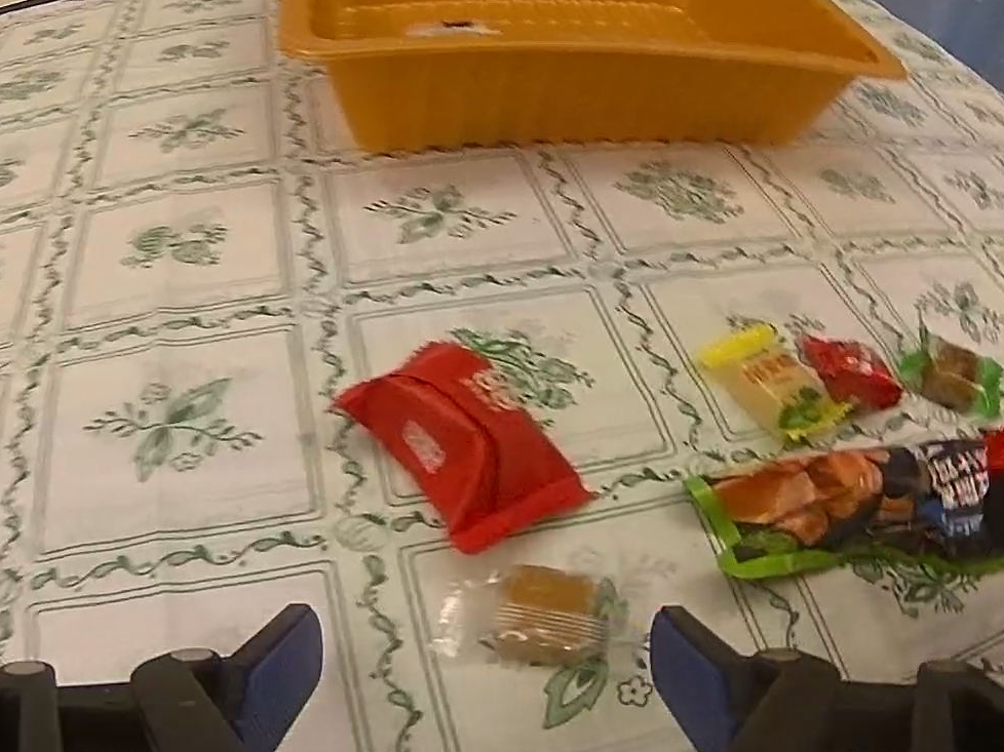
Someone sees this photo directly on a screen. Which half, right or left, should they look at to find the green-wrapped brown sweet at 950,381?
right

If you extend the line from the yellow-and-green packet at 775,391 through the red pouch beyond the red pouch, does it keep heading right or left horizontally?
left

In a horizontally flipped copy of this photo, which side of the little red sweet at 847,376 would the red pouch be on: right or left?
right

